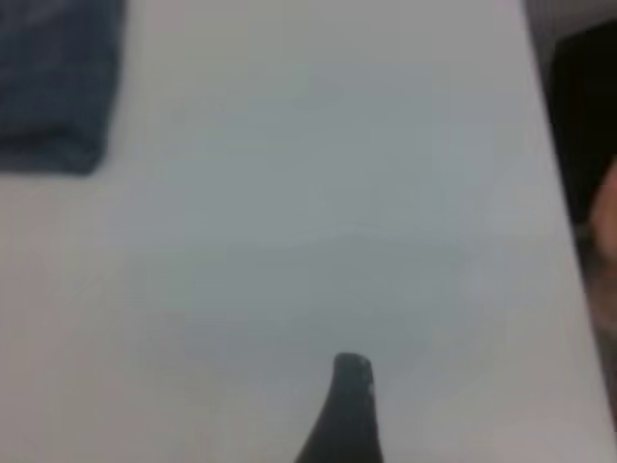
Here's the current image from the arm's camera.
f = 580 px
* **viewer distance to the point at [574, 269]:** 46 cm.
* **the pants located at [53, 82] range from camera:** 57 cm.
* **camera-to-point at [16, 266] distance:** 49 cm.
